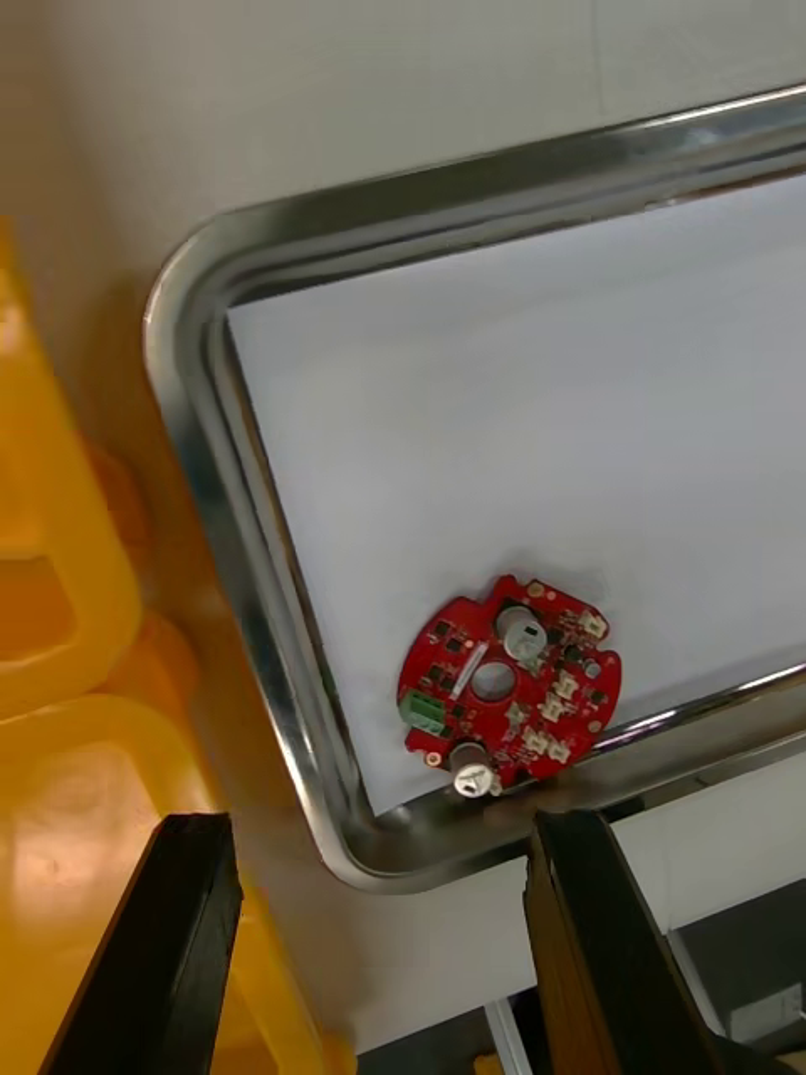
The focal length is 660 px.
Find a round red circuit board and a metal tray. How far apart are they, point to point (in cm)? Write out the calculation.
Round red circuit board: pixel (511, 706), depth: about 27.0 cm
Metal tray: pixel (235, 506), depth: about 20.1 cm
Offset across the image: about 12.6 cm
Depth offset = 27.0 - 20.1 = 6.9 cm
Distance = sqrt(offset across the image^2 + depth offset^2) = sqrt(12.6^2 + 6.9^2) = 14.4 cm
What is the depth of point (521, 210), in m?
0.203
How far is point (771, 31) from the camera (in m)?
0.218
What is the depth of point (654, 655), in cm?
28.9
